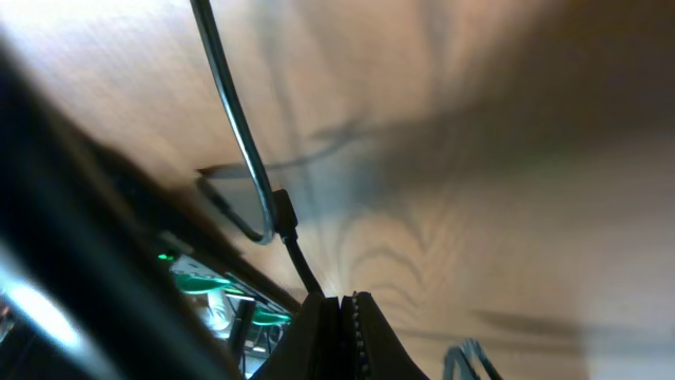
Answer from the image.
The surface at x=244, y=84 has a depth from the camera of 0.138 m.
The z-distance from the camera to the surface at x=258, y=149 is 0.179 m.
The surface at x=504, y=287 lies at roughly 0.311 m from the camera.
Measured from the camera, the surface at x=590, y=132 is 0.127 m away.
The distance between the lens and the surface at x=550, y=225 is 0.195 m.
The surface at x=475, y=52 is at a depth of 0.107 m.
distance from the surface at x=550, y=225 to the surface at x=475, y=52 is roughly 0.134 m
